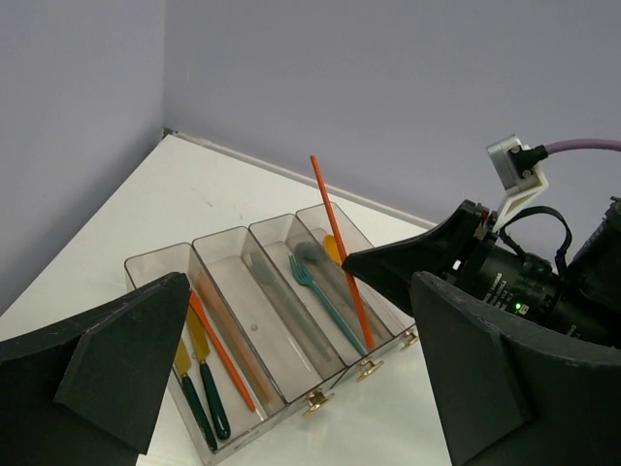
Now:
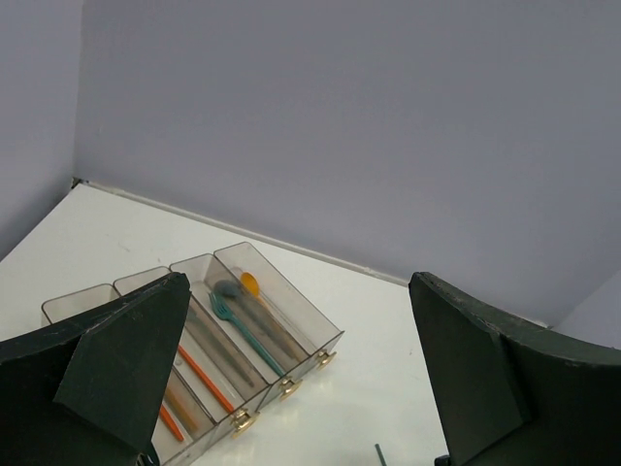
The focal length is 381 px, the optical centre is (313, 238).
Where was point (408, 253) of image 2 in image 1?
[519, 222]
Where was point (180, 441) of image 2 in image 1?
[252, 410]
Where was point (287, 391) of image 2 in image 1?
[366, 373]
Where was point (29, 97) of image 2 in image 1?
[114, 45]
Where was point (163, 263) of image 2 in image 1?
[243, 222]
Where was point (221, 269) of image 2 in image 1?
[303, 230]
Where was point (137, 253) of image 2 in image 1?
[219, 209]
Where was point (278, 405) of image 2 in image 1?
[356, 384]
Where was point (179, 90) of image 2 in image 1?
[265, 30]
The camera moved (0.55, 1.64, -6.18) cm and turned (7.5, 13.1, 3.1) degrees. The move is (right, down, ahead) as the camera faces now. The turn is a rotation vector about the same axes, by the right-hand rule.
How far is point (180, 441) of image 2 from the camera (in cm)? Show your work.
Match in image 1: (252, 410)
Lens distortion: small
With the camera's turn undone = (252, 410) rotated by (-7.5, -13.1, -3.1) degrees = (161, 495)
Parallax in y = 495 - 441 = 54 px
Pixels from centre = 495 - 238 = 257 px
Depth = (focal length * move down - pixels from centre * move ahead) / parallax = (381 * 1.64 - 257 * (-6.18)) / 54 = (624.84 - (-1588.26)) / 54 = 2213.1 / 54 = 41.0 cm
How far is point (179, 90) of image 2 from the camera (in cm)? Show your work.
Match in image 1: (265, 30)
Lens distortion: small
With the camera's turn undone = (265, 30) rotated by (-7.5, -13.1, -3.1) degrees = (168, 86)
Parallax in x = 168 - 179 = -11 px
Pixels from centre = 168 - 313 = -145 px
Depth = (focal length * move right - pixels from centre * move ahead) / parallax = (381 * 0.55 - (-145) * (-6.18)) / (-11) = (209.55 - 896.1) / (-11) = -686.55 / (-11) = 62.4 cm
